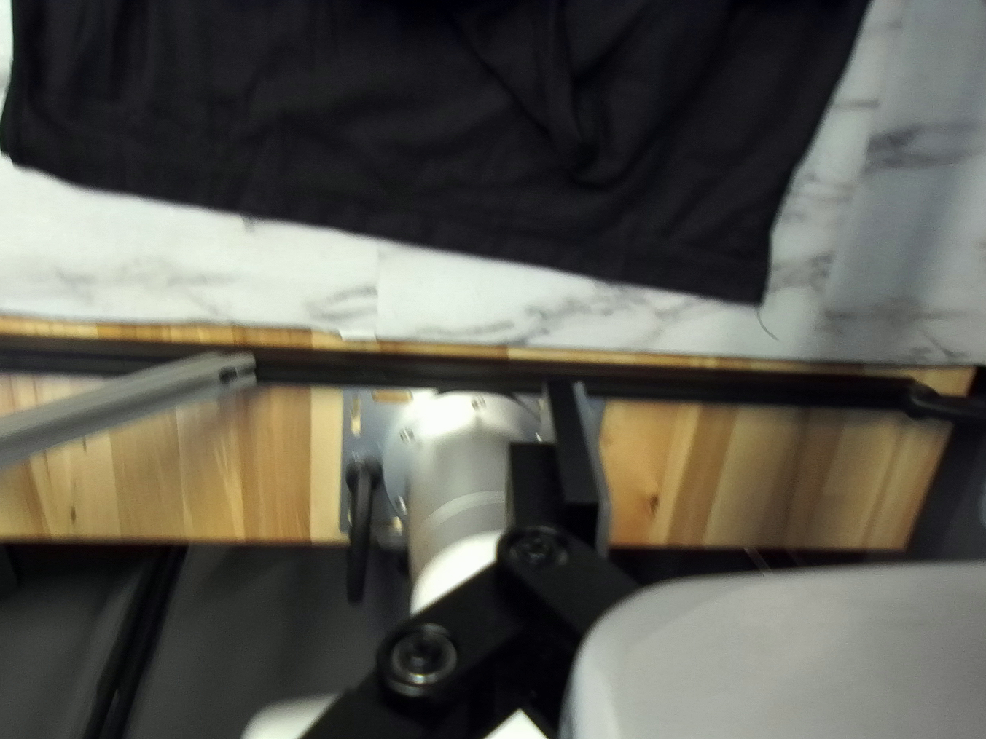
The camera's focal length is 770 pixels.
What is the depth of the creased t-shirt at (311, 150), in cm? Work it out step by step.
Actual size ~ 47.7 cm
Opposite edges: (3, 150), (805, 150)
Size in the image = 805 - 3 = 802 px
Distance = focal length * actual size / size in the image = 770 * 47.7 / 802 = 45.8 cm
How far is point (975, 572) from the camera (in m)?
0.081
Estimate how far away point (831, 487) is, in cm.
61.7
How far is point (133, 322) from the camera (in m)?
0.493
